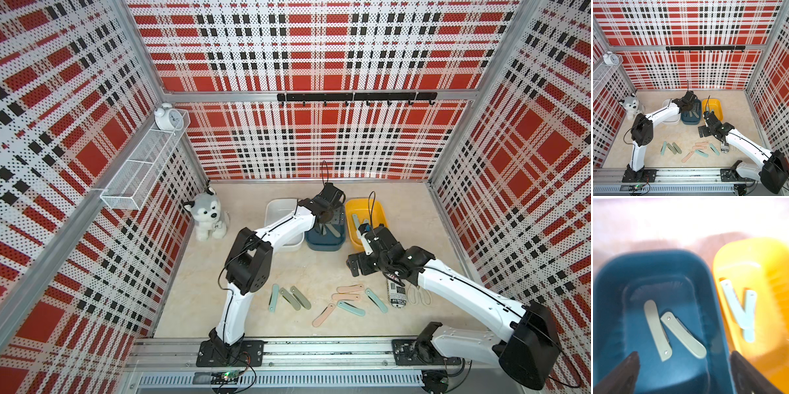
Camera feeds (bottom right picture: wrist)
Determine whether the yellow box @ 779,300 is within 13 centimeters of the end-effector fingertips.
Nope.
